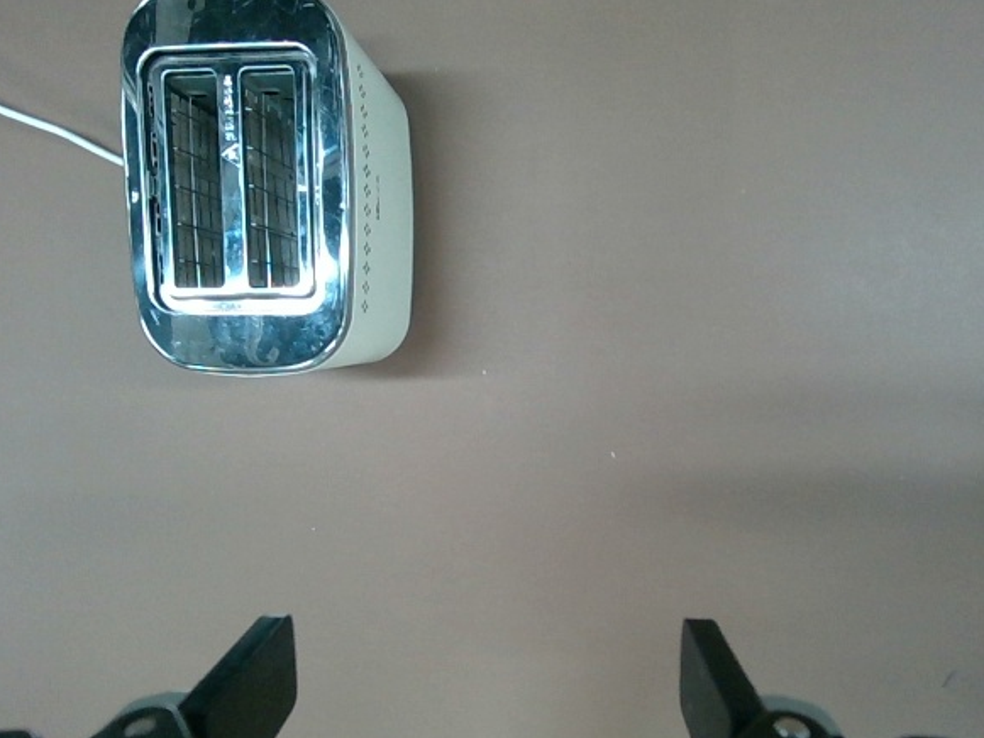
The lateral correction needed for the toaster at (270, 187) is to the left.
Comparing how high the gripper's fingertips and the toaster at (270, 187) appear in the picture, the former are lower.
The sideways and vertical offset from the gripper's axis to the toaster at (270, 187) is 0.175 metres to the left and 0.195 metres up.
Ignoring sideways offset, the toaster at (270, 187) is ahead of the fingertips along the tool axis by 0.321 metres.
